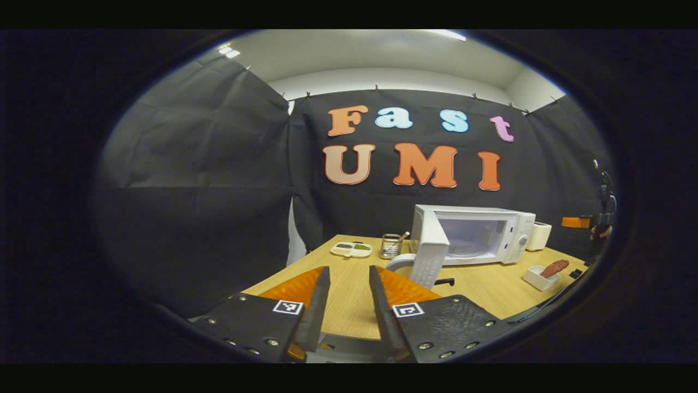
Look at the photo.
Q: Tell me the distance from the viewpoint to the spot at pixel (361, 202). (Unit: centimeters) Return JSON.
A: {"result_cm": 102.2}
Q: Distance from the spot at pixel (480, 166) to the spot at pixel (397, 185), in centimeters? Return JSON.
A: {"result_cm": 54.8}
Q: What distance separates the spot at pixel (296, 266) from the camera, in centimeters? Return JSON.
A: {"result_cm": 53.1}
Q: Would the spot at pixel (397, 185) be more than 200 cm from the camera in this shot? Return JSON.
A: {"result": false}
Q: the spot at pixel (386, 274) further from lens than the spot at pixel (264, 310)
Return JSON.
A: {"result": true}
